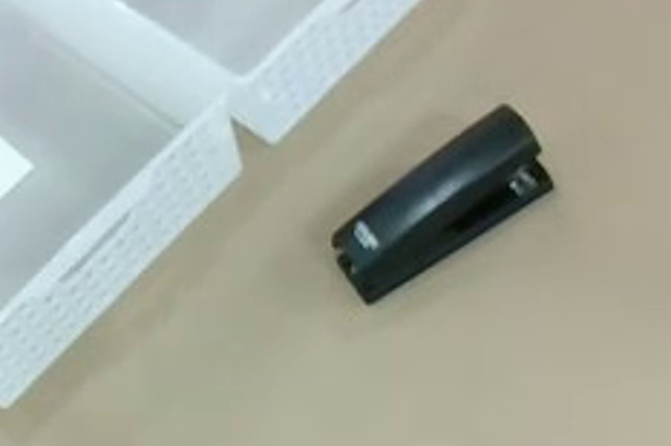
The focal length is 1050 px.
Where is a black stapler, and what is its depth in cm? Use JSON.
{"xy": [482, 179], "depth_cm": 49.3}
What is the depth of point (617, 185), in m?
0.52
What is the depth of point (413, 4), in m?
0.60
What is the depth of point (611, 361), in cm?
47.8
